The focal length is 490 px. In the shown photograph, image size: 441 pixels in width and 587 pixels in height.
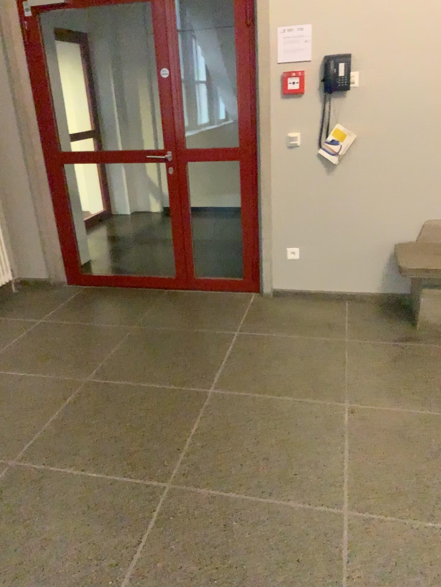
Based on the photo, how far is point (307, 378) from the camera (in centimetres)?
265

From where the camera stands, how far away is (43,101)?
366 centimetres

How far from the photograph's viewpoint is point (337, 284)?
3.59 m

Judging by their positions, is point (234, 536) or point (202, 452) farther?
point (202, 452)

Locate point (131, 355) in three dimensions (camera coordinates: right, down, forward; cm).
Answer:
(-54, 42, 298)

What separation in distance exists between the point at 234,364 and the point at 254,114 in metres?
1.71

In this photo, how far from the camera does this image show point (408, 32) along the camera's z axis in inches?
114

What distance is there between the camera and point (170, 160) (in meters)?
3.56

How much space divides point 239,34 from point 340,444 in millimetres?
2586

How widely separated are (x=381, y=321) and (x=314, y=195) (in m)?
0.97

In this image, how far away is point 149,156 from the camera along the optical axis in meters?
3.68

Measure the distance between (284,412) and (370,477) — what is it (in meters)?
0.53

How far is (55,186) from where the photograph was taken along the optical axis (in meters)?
3.88

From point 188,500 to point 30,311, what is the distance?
2307 mm

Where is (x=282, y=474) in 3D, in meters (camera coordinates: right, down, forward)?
(0.26, 0.76, 1.99)

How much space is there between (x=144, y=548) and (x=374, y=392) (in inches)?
53.8

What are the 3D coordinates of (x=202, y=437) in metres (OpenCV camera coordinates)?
(-0.08, 0.69, 2.23)

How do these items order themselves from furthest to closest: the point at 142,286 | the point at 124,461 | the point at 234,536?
1. the point at 142,286
2. the point at 124,461
3. the point at 234,536

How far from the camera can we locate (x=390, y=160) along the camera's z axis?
10.4 feet

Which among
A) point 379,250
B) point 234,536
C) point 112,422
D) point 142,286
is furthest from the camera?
point 142,286

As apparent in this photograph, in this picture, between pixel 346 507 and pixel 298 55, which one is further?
pixel 298 55

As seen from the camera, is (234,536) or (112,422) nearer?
(234,536)

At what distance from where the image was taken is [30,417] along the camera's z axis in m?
2.43
